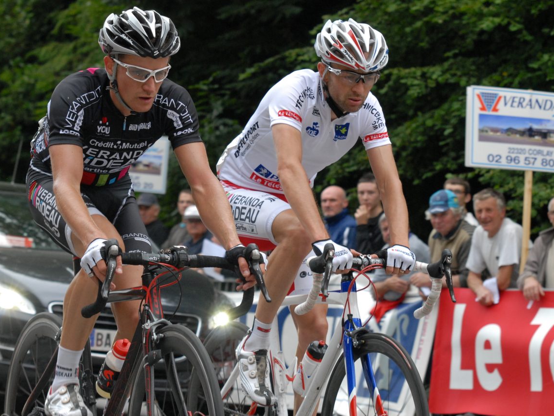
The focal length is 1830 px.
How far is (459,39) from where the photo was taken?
26075 millimetres

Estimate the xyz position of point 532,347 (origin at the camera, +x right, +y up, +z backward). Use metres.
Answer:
(1.94, -1.06, -13.90)

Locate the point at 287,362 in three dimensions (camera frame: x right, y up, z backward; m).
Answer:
(0.10, -1.38, -16.44)

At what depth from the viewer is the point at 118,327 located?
9.29 metres

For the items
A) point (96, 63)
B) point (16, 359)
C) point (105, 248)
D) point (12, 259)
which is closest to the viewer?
point (105, 248)

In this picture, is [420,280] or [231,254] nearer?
[231,254]

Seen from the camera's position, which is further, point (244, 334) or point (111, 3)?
point (111, 3)

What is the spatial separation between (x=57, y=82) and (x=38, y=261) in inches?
836

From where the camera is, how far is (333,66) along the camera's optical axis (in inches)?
372

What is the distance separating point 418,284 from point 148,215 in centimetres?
830

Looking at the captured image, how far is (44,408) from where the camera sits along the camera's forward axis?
942cm

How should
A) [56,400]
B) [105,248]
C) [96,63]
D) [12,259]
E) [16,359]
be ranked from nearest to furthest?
[105,248] → [56,400] → [16,359] → [12,259] → [96,63]

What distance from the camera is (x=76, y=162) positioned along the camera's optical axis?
864 cm

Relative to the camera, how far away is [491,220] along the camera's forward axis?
15329 millimetres

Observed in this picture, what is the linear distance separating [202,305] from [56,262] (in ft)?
4.24

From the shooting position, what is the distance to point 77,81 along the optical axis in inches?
354

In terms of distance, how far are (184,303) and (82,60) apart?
71.5ft

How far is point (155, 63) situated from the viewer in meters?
8.56

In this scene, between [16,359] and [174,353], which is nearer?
[174,353]

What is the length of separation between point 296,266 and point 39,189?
1398mm

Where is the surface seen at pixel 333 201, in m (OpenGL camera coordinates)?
(0.55, 0.07, -18.05)

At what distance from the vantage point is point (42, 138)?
379 inches

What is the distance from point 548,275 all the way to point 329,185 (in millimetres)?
13683
